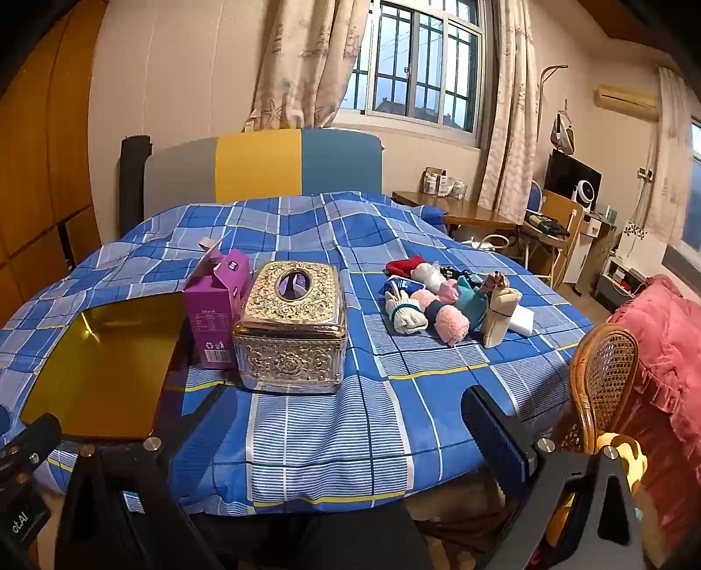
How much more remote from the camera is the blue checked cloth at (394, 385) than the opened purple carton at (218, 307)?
5.5 cm
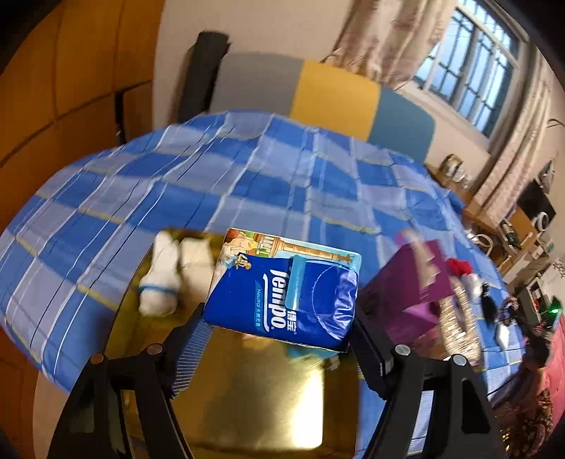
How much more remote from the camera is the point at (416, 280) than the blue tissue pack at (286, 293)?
10.6 cm
